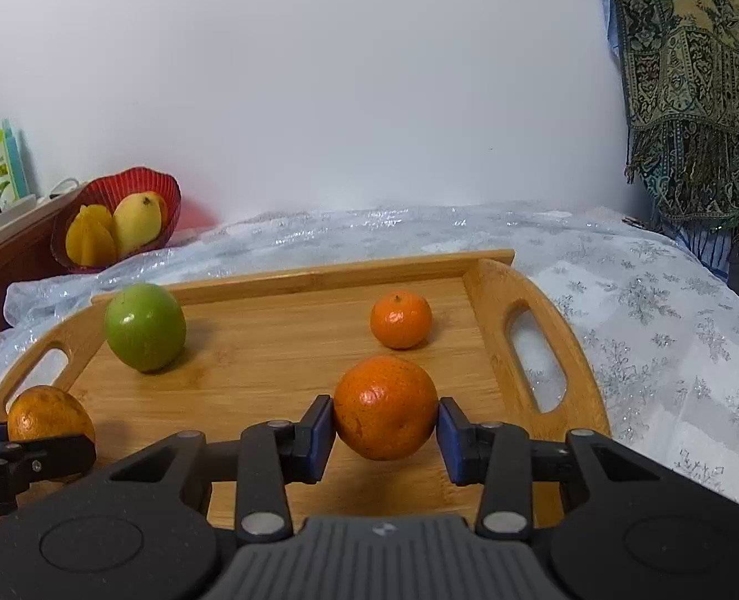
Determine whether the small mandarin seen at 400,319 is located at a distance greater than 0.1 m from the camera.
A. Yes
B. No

A

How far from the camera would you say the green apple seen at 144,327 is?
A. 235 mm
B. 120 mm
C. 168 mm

A

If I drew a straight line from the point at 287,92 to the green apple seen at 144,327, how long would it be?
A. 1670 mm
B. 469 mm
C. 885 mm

B

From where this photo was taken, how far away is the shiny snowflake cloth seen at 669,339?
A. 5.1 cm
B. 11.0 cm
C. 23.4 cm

C

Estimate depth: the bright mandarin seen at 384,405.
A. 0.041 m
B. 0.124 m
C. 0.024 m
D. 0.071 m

B

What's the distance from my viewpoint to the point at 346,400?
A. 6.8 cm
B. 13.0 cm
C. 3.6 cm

B

